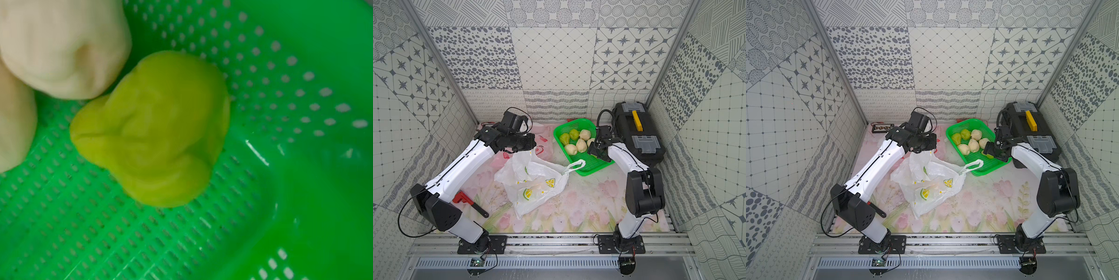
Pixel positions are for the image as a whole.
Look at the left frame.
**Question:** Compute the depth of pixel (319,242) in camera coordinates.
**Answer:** About 0.150 metres from the camera.

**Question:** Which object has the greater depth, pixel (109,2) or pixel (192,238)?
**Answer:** Pixel (192,238), I'd say.

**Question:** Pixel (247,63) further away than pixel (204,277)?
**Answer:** no

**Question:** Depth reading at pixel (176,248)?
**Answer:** It's roughly 0.188 metres from the lens.

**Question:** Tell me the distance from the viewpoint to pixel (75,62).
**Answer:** Close to 0.129 metres.

